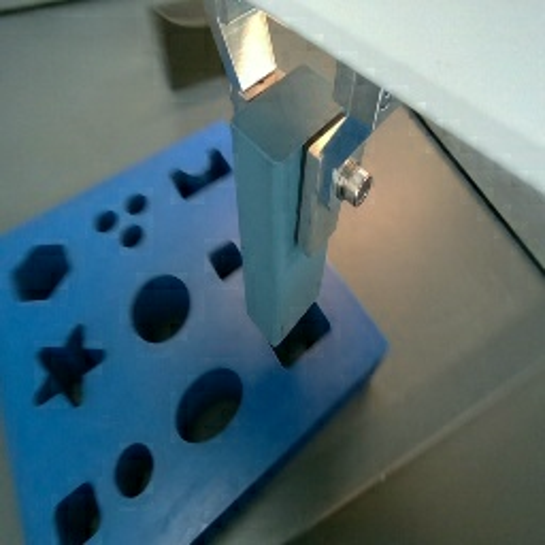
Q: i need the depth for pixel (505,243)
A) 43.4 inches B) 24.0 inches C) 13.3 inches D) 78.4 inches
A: C)
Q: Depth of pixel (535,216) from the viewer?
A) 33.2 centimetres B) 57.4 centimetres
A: A)
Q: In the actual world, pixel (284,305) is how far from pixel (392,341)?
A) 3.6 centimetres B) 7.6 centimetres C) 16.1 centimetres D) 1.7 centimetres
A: C)
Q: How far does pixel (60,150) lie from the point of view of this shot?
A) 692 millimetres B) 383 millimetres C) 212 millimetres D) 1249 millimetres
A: B)
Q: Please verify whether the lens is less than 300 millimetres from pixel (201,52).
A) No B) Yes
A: A)
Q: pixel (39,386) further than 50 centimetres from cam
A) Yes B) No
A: B)
